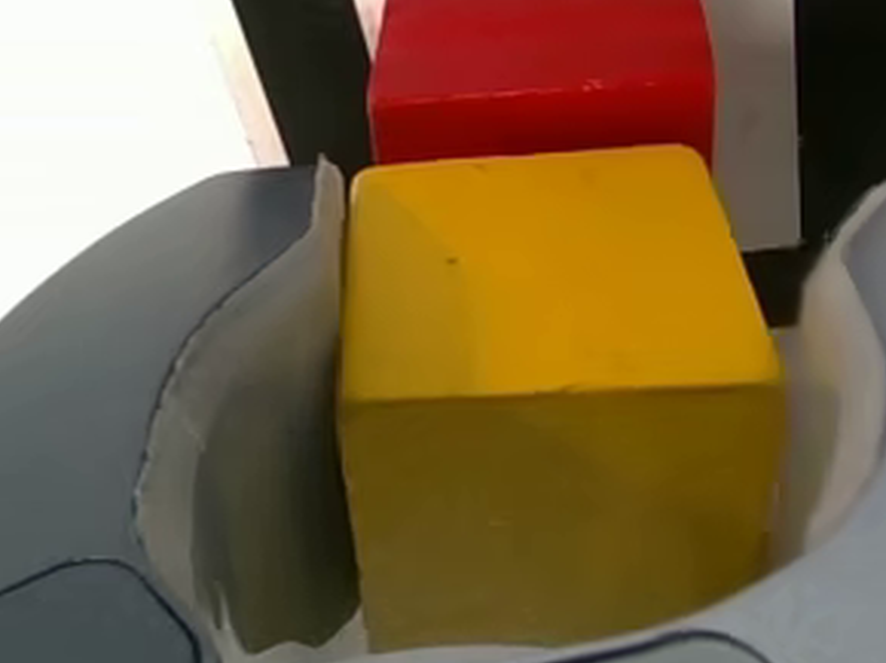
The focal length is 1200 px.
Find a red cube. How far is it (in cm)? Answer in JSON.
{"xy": [539, 44], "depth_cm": 14.4}
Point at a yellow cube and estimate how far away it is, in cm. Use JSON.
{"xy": [560, 371], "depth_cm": 10.7}
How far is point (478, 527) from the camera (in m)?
0.115
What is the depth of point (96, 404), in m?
0.087
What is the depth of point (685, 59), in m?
0.136
